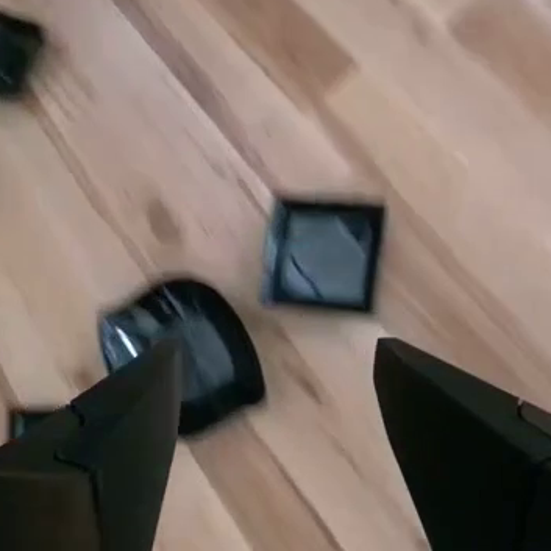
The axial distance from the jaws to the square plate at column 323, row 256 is 164 millimeters.
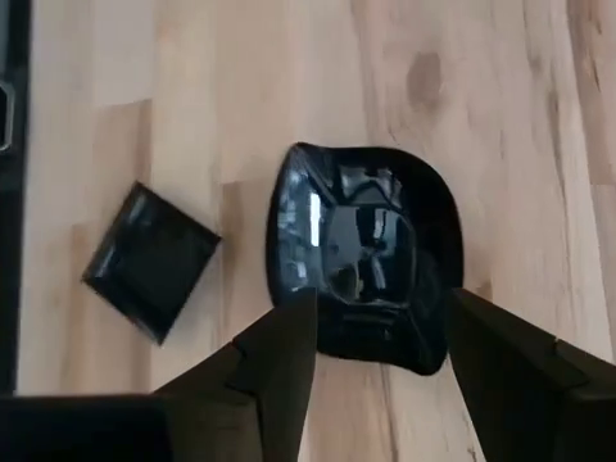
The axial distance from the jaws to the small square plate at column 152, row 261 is 98 millimeters.
